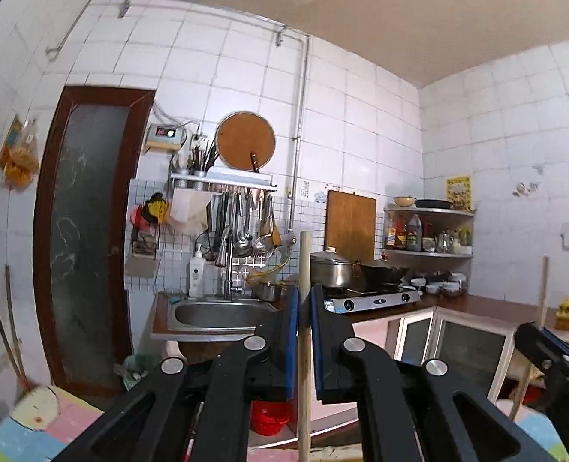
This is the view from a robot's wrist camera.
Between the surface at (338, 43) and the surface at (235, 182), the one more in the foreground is the surface at (235, 182).
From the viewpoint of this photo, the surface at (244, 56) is 1.48 m away.
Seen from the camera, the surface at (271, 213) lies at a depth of 1.53 m.
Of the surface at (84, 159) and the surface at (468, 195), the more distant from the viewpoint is the surface at (468, 195).
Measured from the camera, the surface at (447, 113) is 1.92 m away.
